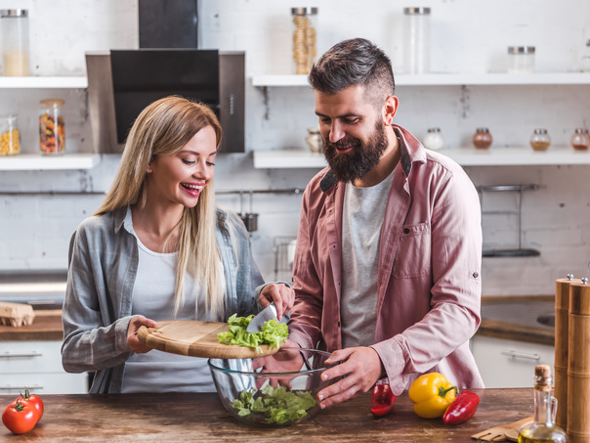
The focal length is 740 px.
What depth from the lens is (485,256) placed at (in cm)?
359

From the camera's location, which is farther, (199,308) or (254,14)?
(254,14)

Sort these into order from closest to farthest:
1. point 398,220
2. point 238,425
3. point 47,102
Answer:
point 238,425
point 398,220
point 47,102

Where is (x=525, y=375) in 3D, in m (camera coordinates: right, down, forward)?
(0.96, 0.64, 3.08)

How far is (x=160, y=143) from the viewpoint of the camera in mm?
1978

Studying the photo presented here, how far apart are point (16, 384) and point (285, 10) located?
211cm

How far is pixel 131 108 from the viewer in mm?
3309

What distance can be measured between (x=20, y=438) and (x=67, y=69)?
2.41 metres

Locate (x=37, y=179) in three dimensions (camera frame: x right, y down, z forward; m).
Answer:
(-1.28, -0.21, 3.65)

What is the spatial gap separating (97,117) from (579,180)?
240cm

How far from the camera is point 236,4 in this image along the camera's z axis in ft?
11.6

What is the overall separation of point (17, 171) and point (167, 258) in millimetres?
1945

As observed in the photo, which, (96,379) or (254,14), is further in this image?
(254,14)

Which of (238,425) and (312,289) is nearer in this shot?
(238,425)

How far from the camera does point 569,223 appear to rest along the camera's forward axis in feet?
12.3

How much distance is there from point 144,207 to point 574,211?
2493 mm

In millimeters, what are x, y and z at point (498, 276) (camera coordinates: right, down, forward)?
(1039, 279, 3756)

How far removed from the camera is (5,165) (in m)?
3.28

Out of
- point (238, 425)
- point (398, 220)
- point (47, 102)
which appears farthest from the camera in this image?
point (47, 102)

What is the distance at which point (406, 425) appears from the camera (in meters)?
1.59

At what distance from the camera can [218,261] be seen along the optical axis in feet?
6.69

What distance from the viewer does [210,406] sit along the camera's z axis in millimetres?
1719

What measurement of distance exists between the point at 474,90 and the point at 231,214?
196cm
